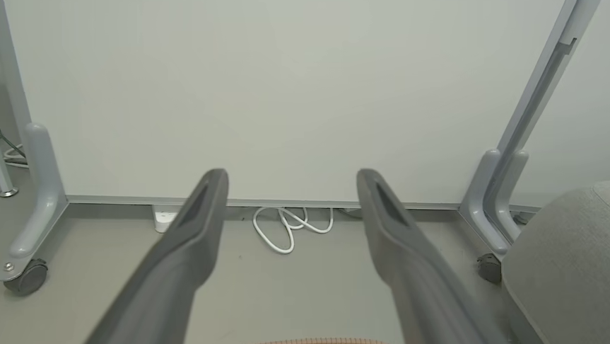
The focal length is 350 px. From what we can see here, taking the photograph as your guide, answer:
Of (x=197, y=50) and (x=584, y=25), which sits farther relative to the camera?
(x=584, y=25)

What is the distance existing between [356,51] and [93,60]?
0.463 metres

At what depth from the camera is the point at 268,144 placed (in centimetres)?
71.4

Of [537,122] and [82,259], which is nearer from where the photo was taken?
[82,259]

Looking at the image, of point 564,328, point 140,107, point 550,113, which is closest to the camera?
point 564,328

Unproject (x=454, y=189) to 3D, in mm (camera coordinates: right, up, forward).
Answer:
(371, -42, 856)

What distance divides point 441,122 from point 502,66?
0.161 meters

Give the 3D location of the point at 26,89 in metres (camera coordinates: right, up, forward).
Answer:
(-0.495, 0.146, 0.591)

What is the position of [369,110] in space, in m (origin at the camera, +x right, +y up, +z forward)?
(0.132, 0.127, 0.700)

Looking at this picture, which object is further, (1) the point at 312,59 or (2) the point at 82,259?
(2) the point at 82,259

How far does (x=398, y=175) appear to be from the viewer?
0.805 m

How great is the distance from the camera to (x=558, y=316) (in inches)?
20.16

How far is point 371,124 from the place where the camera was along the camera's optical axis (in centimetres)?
72.0

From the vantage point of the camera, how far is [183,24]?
56.4cm

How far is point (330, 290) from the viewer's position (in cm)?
71.3

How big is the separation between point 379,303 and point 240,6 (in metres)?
0.613

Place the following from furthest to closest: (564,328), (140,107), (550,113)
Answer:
1. (550,113)
2. (140,107)
3. (564,328)

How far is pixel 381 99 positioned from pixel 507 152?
371 millimetres

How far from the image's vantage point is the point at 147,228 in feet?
2.563

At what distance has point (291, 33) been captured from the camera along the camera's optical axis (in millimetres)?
595

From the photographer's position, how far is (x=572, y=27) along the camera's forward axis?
2.153 ft

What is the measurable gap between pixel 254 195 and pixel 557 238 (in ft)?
1.859

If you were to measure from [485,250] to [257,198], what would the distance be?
1.903 feet
